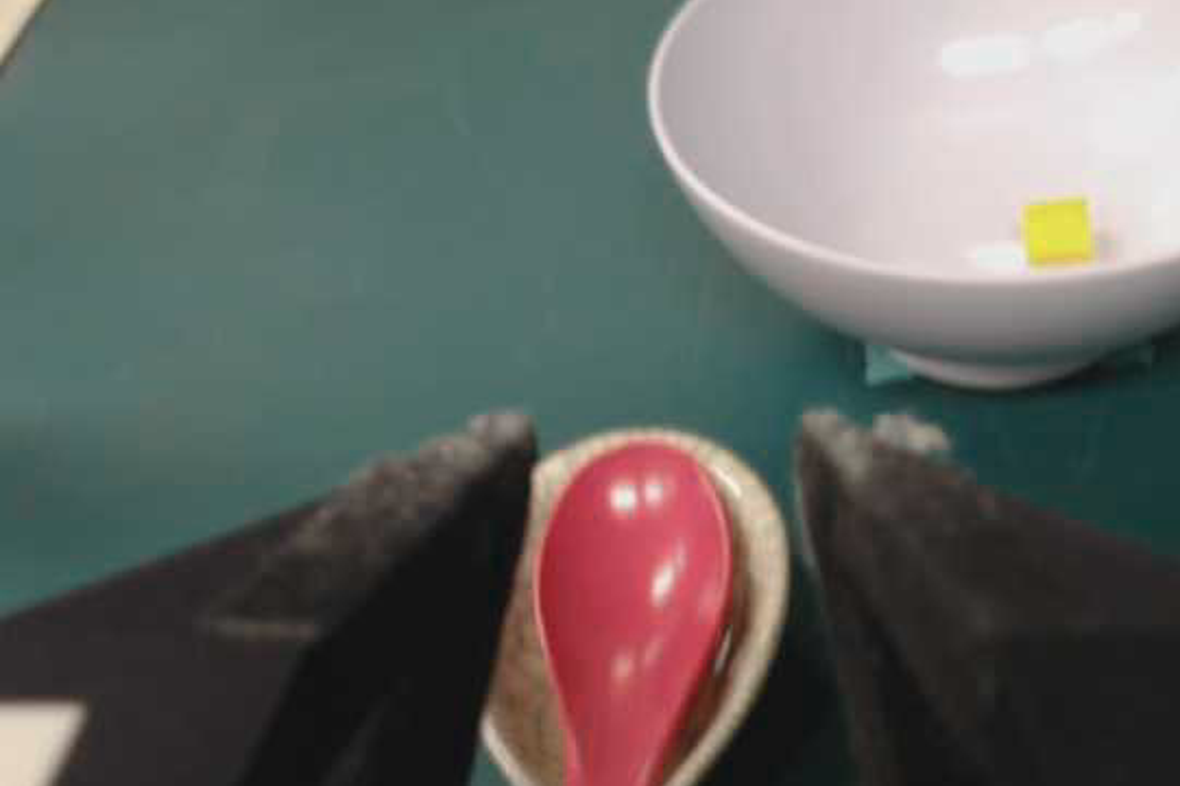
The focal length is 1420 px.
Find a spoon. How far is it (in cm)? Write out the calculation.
Position in the image: (633, 581)
Edges: (546, 653), (714, 653)
Size in pixels = 714 - 546 = 168 px
Actual size ≈ 3.2 cm
Distance = focal length · actual size / size in pixels = 1420 · 3.2 / 168 = 27.0 cm
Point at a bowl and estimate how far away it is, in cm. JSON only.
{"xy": [932, 62], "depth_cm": 38.2}
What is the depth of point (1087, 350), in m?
0.29
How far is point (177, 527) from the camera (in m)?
0.34
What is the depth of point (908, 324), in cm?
28.1
